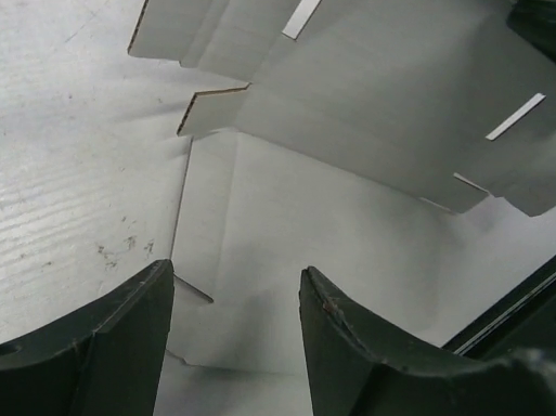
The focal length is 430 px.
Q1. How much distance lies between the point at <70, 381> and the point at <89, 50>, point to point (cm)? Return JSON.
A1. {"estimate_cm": 15.3}

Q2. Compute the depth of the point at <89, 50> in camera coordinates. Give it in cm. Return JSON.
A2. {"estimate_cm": 17.7}

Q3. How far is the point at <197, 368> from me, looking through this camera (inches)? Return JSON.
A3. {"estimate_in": 6.8}

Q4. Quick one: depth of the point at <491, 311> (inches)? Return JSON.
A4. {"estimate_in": 10.6}

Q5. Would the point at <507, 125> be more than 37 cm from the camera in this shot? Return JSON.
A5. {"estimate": false}

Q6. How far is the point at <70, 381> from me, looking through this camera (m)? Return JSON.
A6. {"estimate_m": 0.065}

